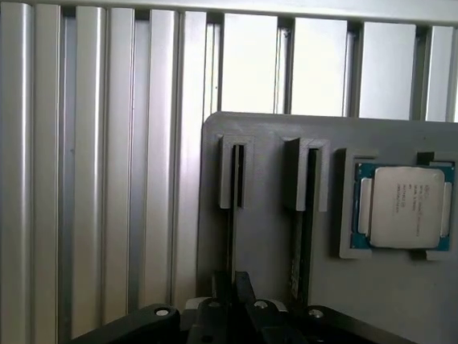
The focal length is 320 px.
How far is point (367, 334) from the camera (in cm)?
8.7
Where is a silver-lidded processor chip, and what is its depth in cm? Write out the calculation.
Pixel: (408, 192)
Edge pixels: (404, 248), (409, 167)
Span in pixels = √((409 - 404)² + (248 - 167)²) = 81 px
Real span ≈ 4.2 cm
Depth = focal length · real span / span in pixels = 320 · 4.2 / 81 = 16.6 cm
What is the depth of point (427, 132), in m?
0.17
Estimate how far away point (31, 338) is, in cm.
17.9
